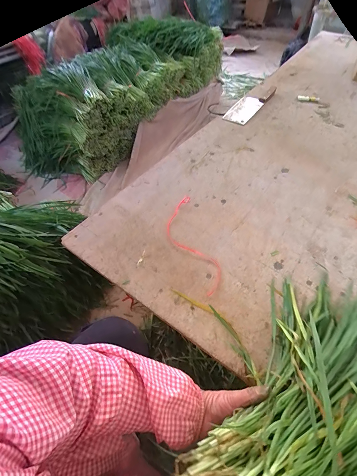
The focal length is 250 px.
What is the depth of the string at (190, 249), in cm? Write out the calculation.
Edge pixels: (176, 207), (214, 293)
Real size ≈ 20.6 cm
Apparent size = √((214 − 176)² + (293 − 207)²) = 94 px
Depth = focal length × real size / apparent size = 250 × 20.6 / 94 = 54.8 cm
